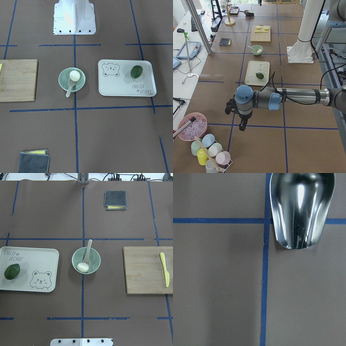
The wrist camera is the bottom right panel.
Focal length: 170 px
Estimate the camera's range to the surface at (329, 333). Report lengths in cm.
29.5
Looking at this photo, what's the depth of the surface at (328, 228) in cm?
29.5
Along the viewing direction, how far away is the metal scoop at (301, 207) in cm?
27.3
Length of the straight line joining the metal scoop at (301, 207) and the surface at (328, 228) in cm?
6.4
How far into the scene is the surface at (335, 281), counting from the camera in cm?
29.4
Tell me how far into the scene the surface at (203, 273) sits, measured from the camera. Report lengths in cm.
30.9
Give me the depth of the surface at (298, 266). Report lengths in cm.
29.8
